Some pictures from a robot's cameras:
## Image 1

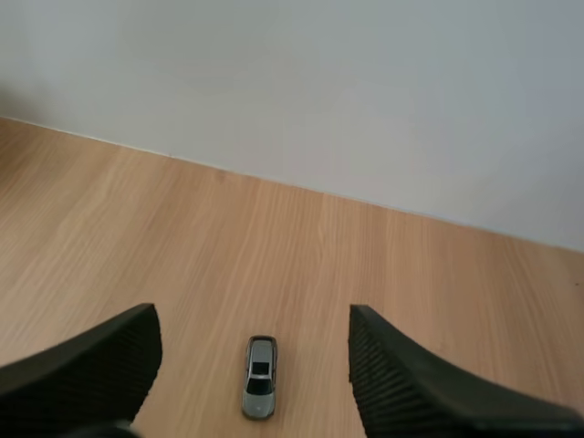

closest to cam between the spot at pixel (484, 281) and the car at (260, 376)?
The car at (260, 376).

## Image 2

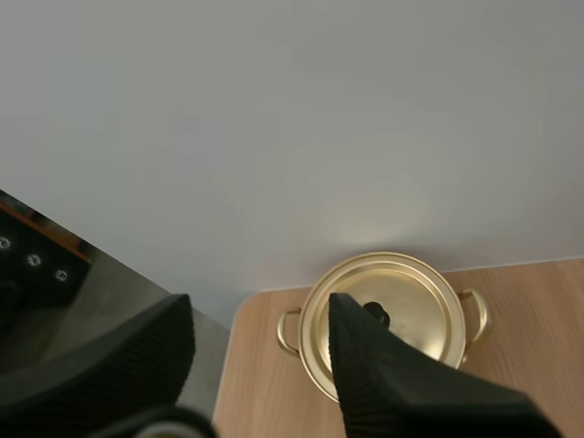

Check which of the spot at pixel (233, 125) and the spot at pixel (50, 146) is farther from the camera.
The spot at pixel (50, 146).

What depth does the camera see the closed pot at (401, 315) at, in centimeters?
36.1 centimeters.

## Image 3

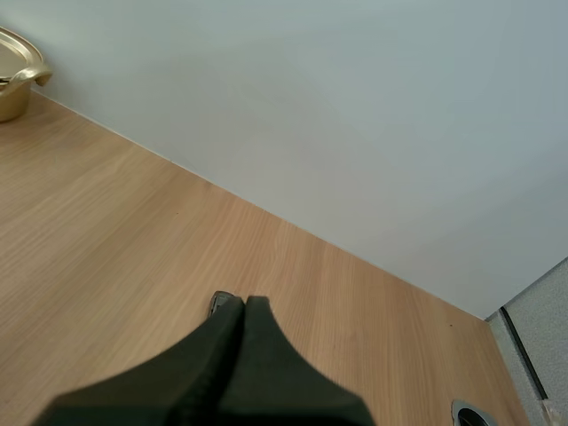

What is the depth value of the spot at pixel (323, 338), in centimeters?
42.2 centimeters.

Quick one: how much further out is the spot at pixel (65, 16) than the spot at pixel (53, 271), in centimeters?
12.3 centimeters.

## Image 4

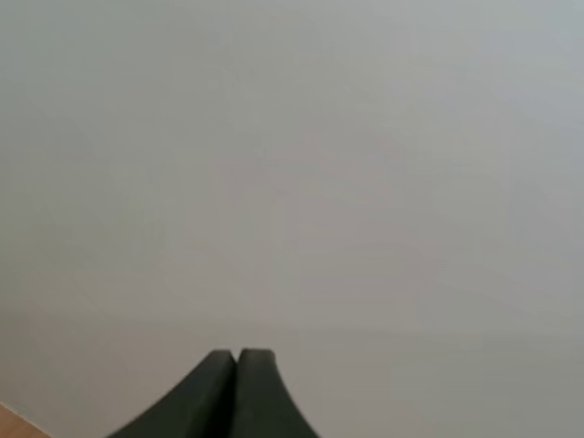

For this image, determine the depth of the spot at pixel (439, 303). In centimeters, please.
40.0 centimeters.

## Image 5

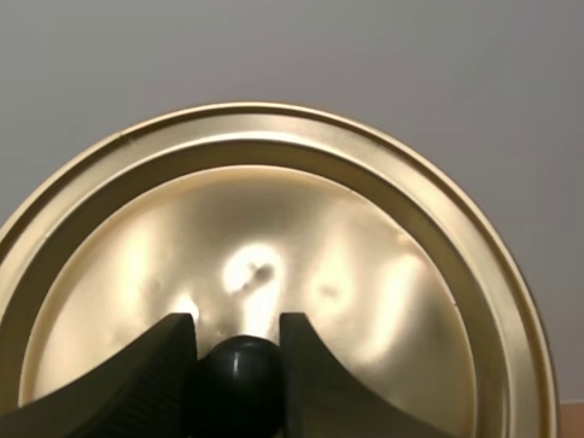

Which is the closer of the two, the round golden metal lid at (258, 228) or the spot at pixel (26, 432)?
The spot at pixel (26, 432).

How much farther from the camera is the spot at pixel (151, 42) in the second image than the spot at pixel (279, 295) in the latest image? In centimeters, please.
9.2 centimeters.

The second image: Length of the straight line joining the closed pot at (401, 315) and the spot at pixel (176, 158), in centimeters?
26.9 centimeters.

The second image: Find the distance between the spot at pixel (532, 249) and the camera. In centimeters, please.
39.1 centimeters.

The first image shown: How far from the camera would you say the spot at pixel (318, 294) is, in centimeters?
36.3 centimeters.

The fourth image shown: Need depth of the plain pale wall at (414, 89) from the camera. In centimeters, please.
33.8 centimeters.

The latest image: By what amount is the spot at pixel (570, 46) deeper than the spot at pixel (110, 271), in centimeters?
11.9 centimeters.

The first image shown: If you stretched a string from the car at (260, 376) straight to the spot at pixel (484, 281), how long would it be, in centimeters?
27.9 centimeters.

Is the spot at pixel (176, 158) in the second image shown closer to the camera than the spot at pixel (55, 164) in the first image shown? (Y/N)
Y.

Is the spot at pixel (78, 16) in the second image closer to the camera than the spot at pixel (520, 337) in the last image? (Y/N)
N.

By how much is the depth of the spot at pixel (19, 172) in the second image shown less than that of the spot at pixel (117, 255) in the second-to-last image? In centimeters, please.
10.1 centimeters.

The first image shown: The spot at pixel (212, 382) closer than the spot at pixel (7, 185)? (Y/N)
Y.

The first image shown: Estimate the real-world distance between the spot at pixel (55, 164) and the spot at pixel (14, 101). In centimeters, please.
9.6 centimeters.

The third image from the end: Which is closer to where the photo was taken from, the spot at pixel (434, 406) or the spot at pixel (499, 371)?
The spot at pixel (434, 406).

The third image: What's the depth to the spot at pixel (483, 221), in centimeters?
50.7 centimeters.

